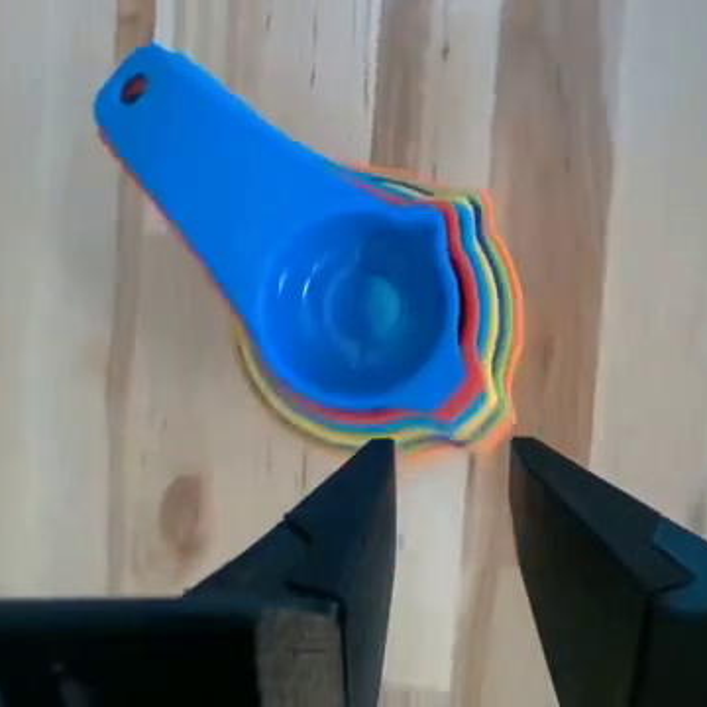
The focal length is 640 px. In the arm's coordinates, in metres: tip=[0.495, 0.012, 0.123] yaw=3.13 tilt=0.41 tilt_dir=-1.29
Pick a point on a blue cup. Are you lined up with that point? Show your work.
Blue cup: pixel (350, 295)
Where the gripper would land: (468, 431)
Error right in the picture ~ -0.033 m
Error up in the picture ~ 0.039 m
Picture right, in the arm's axes = (cos(yaw), sin(yaw)) = (cos(3.13), sin(3.13)) = (-1.000, 0.012)
Picture up, in the arm's axes = (-sin(yaw), cos(yaw)) = (-0.012, -1.000)
Move = error right * picture right + error up * picture up = -0.033 * (-1.000, 0.012) + 0.039 * (-0.012, -1.000) = (0.033, -0.039) m
New position = tip + move = (0.495, 0.012) + (0.033, -0.039) = (0.528, -0.027) m
Length of the move = sqrt(0.033**2 + (-0.039)**2) = 0.051 m
Lined up (within 0.02 m)? 0.051 >= 0.02, so no
